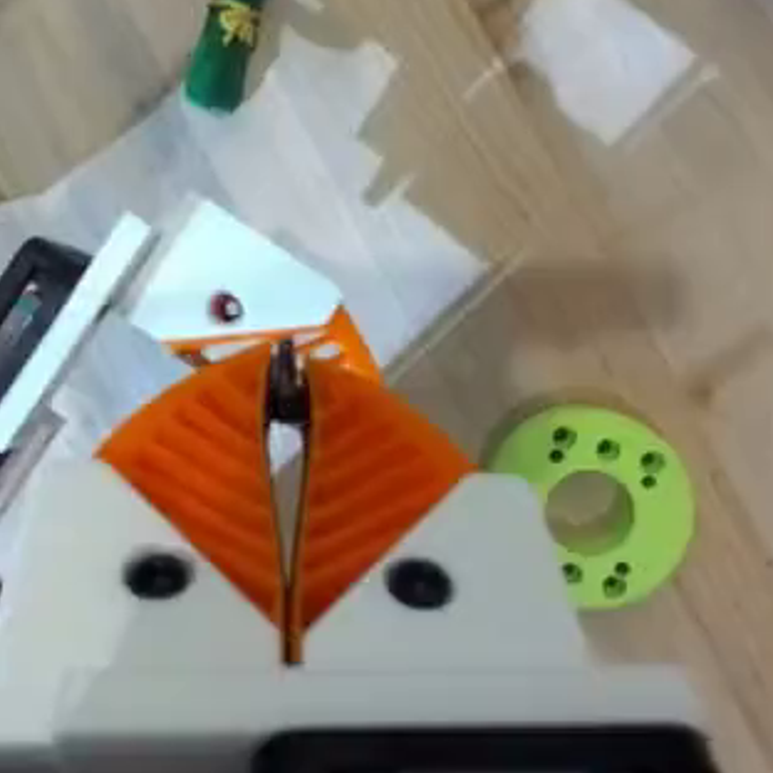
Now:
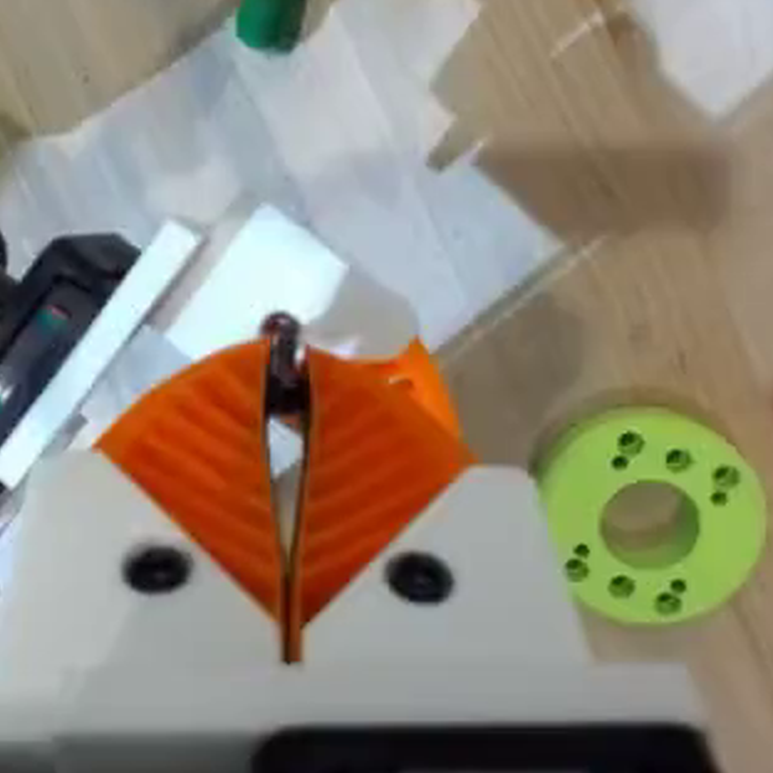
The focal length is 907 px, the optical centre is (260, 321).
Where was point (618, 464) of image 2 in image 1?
[555, 457]
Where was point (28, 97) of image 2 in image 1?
[4, 165]
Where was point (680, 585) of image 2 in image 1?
[623, 568]
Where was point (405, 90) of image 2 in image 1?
[337, 137]
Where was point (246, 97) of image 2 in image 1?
[198, 152]
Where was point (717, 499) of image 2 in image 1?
[647, 483]
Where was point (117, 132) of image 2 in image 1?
[85, 190]
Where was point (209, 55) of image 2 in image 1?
[163, 118]
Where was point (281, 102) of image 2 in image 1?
[229, 155]
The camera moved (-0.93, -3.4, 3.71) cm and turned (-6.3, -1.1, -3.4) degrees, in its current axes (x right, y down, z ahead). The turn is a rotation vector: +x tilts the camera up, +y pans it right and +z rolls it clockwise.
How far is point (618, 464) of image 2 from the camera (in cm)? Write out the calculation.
Same point in image 1: (555, 457)
Lens distortion: small
With the camera's turn undone = (555, 457) rotated by (6.3, 1.1, 3.4) degrees = (565, 374)
Shift in y = 374 - 464 = -90 px
Pixels from centre = 374 - 321 = 53 px
Depth = (focal length * move down - pixels from centre * move ahead) / shift = (907 * (-3.4) - 53 * 3.71) / (-90) = (-3083.8 - 196.63) / (-90) = -3280.43 / (-90) = 36.4 cm
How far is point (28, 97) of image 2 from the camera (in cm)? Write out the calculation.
Same point in image 1: (4, 165)
Lens distortion: small
With the camera's turn undone = (4, 165) rotated by (6.3, 1.1, 3.4) degrees = (29, 46)
Shift in y = 46 - 97 = -51 px
Pixels from centre = 46 - 321 = -275 px
Depth = (focal length * move down - pixels from centre * move ahead) / shift = (907 * (-3.4) - (-275) * 3.71) / (-51) = (-3083.8 - (-1020.25)) / (-51) = -2063.55 / (-51) = 40.5 cm
